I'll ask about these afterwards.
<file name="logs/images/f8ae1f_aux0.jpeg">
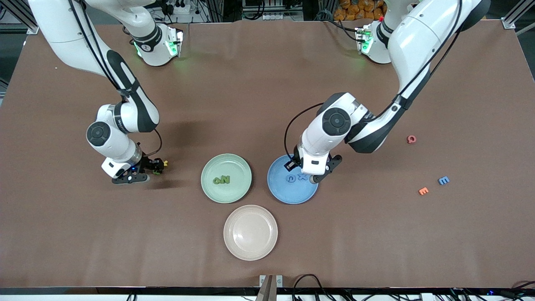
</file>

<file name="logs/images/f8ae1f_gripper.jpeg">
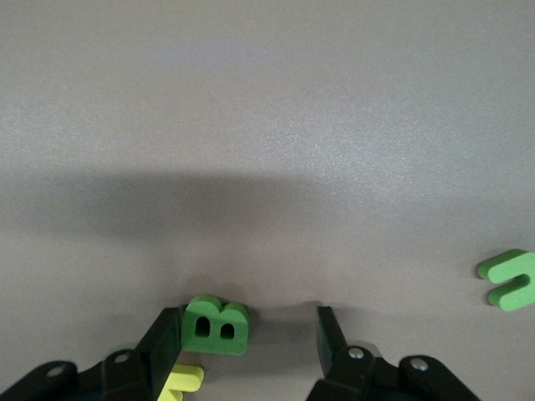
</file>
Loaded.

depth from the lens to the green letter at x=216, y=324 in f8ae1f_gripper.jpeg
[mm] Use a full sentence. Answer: The range from the camera to the green letter at x=216, y=324 in f8ae1f_gripper.jpeg is 150 mm.
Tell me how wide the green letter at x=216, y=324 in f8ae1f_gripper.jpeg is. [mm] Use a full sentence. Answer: A gripper closing on the green letter at x=216, y=324 in f8ae1f_gripper.jpeg needs an opening of about 31 mm.
